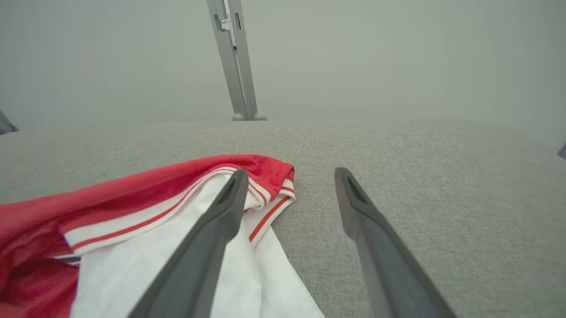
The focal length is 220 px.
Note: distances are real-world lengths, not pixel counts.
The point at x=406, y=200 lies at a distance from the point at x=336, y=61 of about 446 millimeters.
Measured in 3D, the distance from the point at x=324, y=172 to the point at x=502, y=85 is 621 millimeters.
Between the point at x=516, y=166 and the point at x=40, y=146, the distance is 664 millimeters.
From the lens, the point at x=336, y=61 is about 547 millimeters away.
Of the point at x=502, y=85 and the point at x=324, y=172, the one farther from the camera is the point at x=502, y=85.
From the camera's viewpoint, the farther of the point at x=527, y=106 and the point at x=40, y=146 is the point at x=527, y=106.
